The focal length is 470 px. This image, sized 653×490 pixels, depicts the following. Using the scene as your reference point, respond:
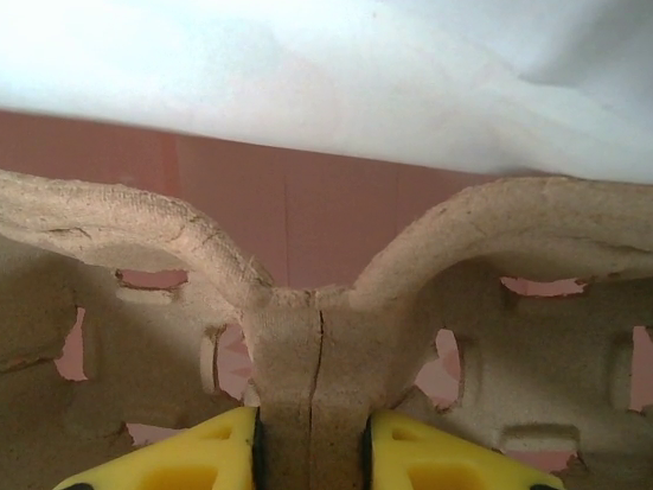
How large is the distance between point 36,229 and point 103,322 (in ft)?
0.143

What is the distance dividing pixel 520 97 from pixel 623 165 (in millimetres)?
19

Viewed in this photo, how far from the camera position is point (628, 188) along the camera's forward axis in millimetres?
70

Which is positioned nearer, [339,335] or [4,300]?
[339,335]

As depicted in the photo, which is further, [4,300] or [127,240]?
[4,300]

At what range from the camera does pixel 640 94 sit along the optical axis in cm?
7.0

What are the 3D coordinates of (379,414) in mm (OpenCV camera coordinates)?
(10, 31, 84)

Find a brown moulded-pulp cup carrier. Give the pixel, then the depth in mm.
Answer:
[322,322], 81 mm

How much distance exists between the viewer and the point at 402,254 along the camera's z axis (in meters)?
0.076

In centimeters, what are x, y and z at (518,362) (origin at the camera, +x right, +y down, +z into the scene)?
(4.5, 2.8, 11.1)

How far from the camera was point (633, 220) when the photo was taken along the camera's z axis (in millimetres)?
70

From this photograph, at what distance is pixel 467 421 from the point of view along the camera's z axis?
0.112 metres

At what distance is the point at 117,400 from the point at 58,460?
0.022m

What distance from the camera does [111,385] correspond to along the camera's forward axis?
0.125 metres

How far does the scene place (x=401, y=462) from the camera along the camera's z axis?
0.226ft

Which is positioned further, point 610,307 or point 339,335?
point 610,307

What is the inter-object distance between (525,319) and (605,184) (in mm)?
47

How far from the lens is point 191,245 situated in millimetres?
77
